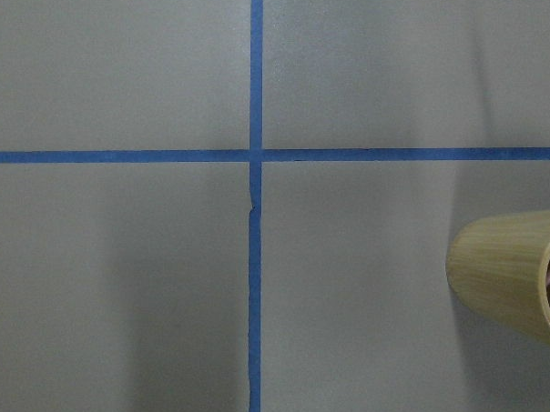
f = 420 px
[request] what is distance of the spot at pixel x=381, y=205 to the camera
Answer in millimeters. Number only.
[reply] 343
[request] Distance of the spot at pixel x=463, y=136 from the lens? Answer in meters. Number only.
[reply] 0.343
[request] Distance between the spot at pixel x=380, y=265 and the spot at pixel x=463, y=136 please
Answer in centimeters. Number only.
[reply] 12.6
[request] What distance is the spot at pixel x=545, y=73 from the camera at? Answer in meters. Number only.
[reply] 0.342
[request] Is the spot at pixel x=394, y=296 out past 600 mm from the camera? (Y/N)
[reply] N
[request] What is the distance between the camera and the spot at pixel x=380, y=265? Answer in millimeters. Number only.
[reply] 342
